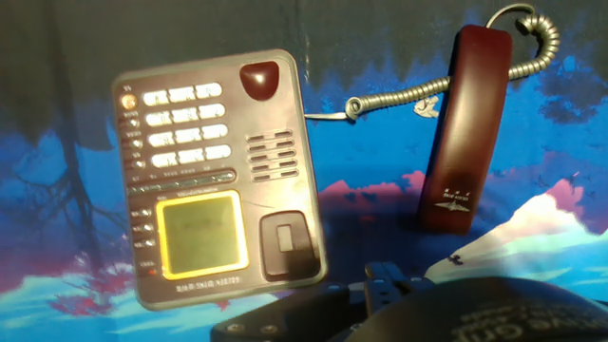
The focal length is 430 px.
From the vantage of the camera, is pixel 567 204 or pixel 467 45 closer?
pixel 467 45

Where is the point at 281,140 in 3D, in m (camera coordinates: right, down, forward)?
(-0.026, -0.029, 0.384)

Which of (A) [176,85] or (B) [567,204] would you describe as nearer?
(A) [176,85]

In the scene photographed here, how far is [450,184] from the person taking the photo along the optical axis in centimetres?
39.2

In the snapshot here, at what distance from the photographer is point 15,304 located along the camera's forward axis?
0.440 meters

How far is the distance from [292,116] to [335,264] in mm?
155

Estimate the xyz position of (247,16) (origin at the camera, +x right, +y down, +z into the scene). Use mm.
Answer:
(-59, -146, 403)

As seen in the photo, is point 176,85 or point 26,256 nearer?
point 176,85

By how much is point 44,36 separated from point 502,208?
0.469 meters

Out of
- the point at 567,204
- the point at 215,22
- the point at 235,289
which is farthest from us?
the point at 567,204

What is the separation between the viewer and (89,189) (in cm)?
42.1

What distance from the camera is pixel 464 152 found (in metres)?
0.387

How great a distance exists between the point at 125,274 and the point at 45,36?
0.785 feet

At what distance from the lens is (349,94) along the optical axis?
1.357 feet

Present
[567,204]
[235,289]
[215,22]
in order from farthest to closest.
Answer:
[567,204], [215,22], [235,289]

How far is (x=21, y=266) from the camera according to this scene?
1.422 feet

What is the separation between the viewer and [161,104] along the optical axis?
38.2cm

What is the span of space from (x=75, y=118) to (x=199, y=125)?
130 mm

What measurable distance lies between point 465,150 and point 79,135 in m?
0.362

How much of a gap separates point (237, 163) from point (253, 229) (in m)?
0.060

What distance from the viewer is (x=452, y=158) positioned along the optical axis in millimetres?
388

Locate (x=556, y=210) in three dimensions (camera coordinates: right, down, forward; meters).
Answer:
(0.245, 0.037, 0.429)

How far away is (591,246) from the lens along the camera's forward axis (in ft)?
1.425
